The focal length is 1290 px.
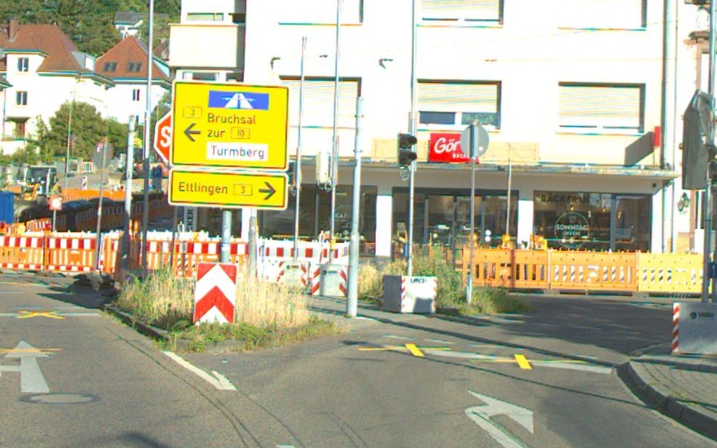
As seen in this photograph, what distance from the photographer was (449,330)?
19720mm

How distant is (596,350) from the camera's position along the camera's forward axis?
1739 centimetres

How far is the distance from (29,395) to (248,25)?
93.9ft

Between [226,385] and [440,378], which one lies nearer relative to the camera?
[226,385]

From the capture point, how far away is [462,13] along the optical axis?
127 feet

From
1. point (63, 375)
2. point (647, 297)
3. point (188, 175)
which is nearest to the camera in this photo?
point (63, 375)

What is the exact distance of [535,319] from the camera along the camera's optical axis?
2247cm

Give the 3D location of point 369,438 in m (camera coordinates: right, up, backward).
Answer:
(0.09, -1.55, -9.80)

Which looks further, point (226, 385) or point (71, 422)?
point (226, 385)

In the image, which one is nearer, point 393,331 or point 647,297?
point 393,331

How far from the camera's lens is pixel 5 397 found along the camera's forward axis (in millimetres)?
11555

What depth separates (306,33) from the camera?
128 ft

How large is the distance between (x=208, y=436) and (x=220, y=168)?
925 centimetres

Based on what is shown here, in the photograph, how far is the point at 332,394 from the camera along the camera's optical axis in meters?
12.2

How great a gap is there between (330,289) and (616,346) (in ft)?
32.5

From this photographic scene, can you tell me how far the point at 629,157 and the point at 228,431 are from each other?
29833mm

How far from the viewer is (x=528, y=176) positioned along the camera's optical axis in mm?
38259

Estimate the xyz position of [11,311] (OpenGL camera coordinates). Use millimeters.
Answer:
(-5802, -1405, -21642)

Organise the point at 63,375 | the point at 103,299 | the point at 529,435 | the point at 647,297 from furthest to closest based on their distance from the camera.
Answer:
the point at 647,297 → the point at 103,299 → the point at 63,375 → the point at 529,435

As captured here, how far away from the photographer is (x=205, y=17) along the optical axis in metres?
40.5

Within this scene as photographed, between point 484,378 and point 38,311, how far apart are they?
10548mm

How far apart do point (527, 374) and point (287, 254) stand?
21333 mm

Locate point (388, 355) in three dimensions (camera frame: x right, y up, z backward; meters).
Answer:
(0.37, -1.54, -15.87)
